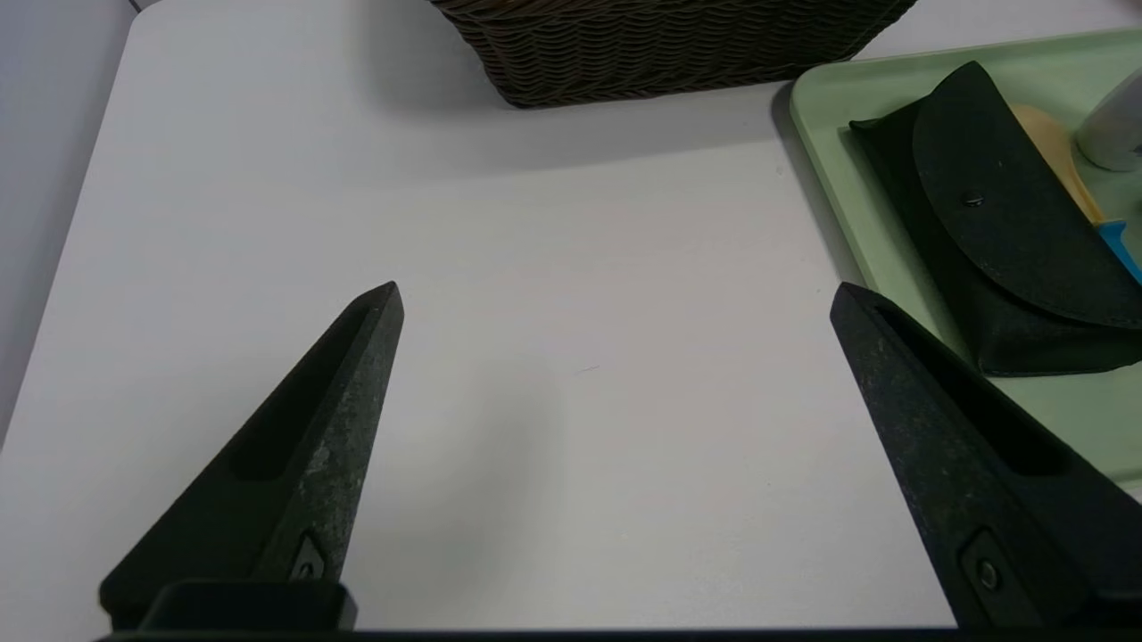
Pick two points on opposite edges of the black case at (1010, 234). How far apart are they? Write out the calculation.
Physical size ≈ 15.7 cm
Endpoints: (933, 91), (1084, 371)
Size in pixels = √((1084 - 933)² + (371 - 91)²) = 318 px
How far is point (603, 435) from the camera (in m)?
0.266
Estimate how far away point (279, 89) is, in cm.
37.6
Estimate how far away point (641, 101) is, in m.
0.361
